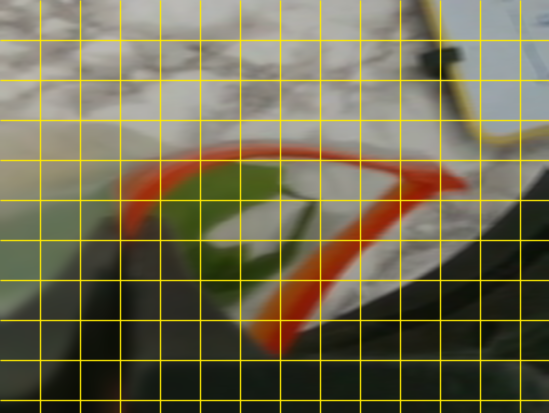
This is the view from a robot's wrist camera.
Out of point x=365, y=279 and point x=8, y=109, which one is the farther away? point x=365, y=279
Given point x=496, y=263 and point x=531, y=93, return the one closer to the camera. Point x=496, y=263 is nearer.
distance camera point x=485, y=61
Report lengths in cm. 58.3 cm.
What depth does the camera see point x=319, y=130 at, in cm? Close to 53.2 cm.
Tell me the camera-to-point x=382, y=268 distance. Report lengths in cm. 52.4 cm from the camera.
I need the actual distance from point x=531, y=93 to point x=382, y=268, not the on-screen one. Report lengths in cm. roughly 18.5 cm
